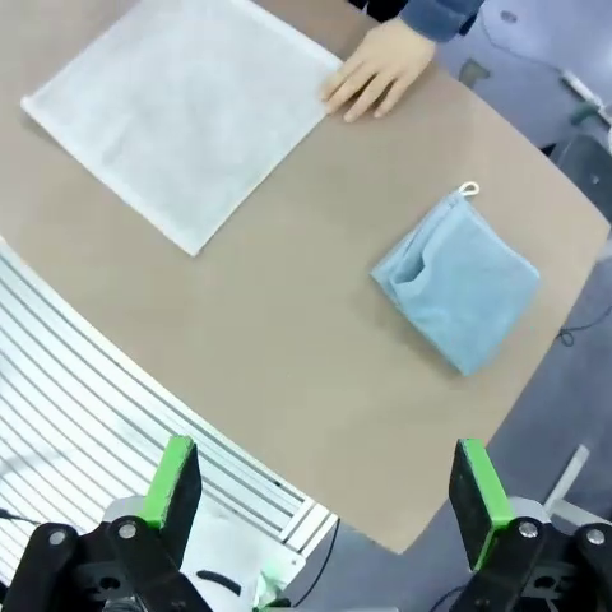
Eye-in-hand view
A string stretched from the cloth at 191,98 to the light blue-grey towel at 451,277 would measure 0.420 m.
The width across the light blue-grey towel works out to 0.182 m.
